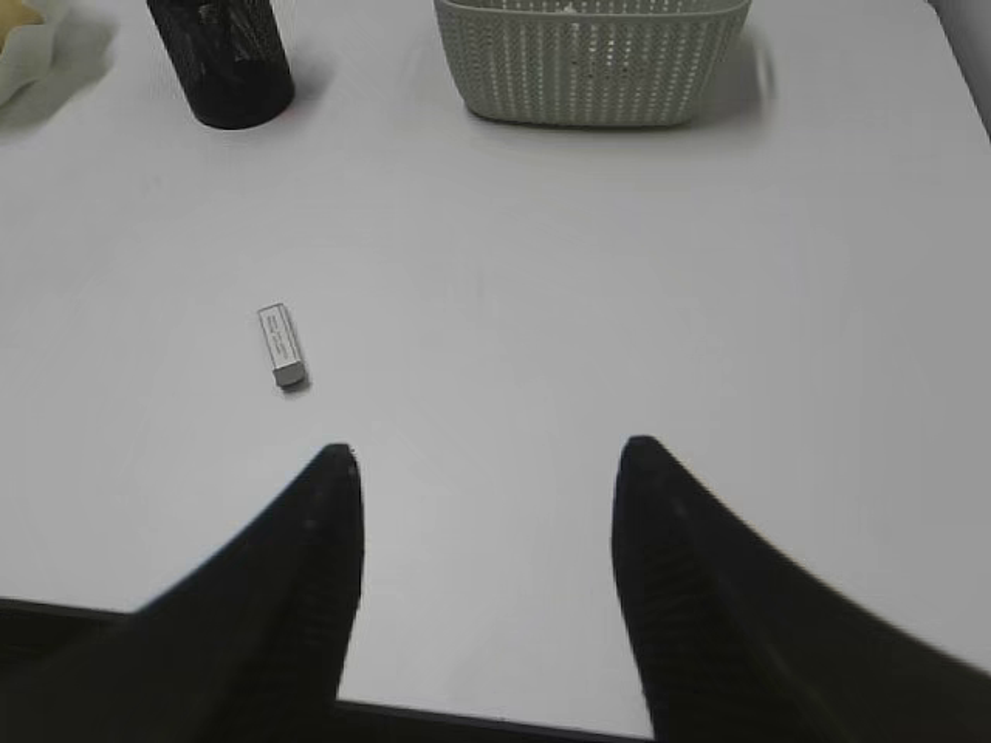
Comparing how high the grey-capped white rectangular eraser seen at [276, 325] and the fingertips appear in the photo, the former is higher.
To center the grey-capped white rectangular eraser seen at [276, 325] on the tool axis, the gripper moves 0.108 m left and 0.084 m down.
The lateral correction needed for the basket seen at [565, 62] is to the right.
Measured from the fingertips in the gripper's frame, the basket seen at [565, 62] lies 0.053 m right, 0.037 m up and 0.390 m forward.
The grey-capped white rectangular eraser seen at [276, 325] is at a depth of 0.400 m.
